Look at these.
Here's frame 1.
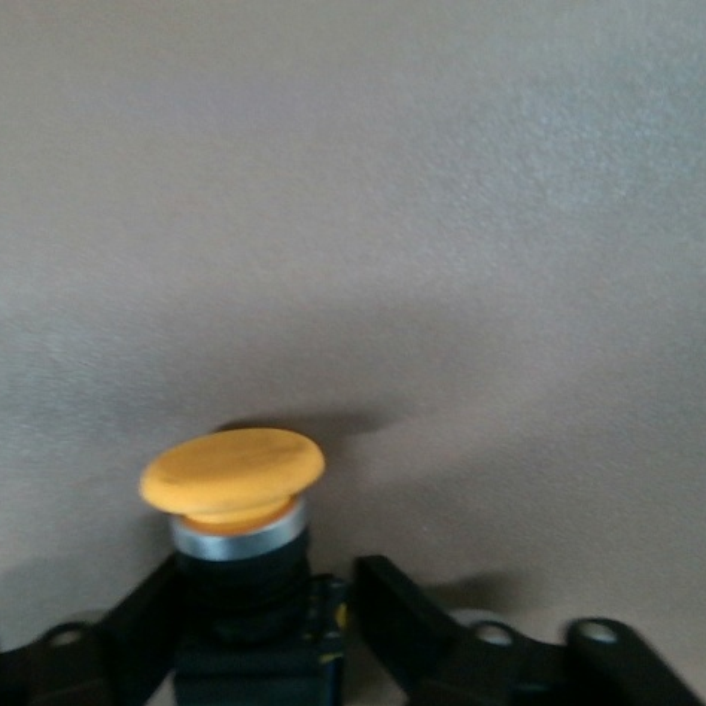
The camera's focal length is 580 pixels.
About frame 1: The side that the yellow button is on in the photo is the left.
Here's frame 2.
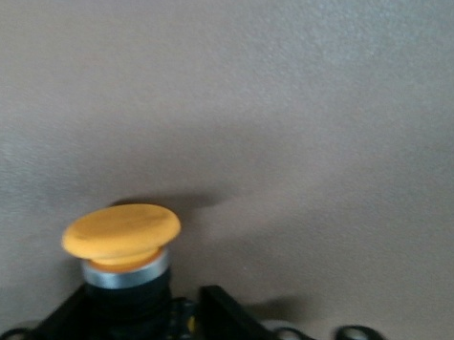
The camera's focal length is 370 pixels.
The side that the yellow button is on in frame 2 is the left.
